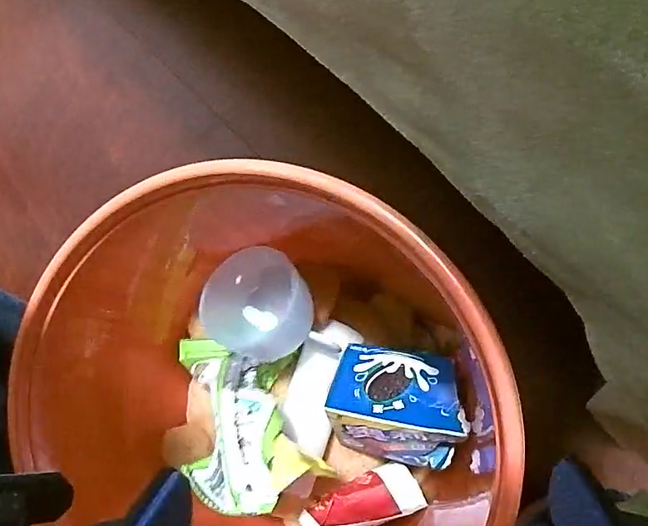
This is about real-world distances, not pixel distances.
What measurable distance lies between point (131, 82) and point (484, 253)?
1.446 ft

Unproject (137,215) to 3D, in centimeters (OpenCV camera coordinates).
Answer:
(-8.3, -2.3, 21.8)

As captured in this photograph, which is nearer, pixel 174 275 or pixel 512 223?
pixel 512 223

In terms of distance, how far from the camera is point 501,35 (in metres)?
0.095

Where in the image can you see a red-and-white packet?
(362, 502)

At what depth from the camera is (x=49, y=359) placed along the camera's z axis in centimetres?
22.8

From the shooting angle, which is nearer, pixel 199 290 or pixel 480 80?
pixel 480 80

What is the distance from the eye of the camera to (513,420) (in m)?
0.144

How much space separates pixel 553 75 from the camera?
0.091 meters

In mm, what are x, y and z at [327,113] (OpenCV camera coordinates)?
(1, -140, 463)

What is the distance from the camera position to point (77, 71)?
597 millimetres

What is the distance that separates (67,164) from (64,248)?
0.411 meters

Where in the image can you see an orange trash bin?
(68, 341)

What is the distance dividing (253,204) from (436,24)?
12.4 cm

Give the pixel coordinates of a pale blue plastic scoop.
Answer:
(254, 313)

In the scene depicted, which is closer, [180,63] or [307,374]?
[307,374]

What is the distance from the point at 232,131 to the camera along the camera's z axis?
1.611ft

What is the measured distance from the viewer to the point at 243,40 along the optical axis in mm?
507

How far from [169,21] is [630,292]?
1.966 feet

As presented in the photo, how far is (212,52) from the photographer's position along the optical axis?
0.521m

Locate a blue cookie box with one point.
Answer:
[395,391]
